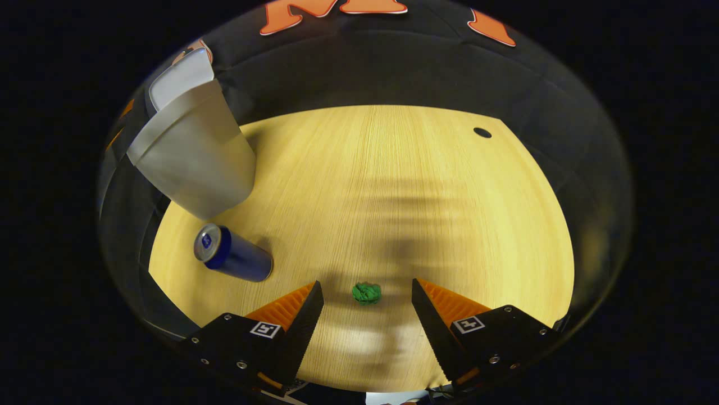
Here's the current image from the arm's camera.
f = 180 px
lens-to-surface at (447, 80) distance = 359mm.
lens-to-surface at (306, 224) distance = 275mm.
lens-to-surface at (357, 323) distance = 183mm.
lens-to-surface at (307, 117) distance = 507mm.
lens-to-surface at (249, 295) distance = 210mm.
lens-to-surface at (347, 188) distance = 308mm.
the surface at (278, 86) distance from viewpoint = 425mm.
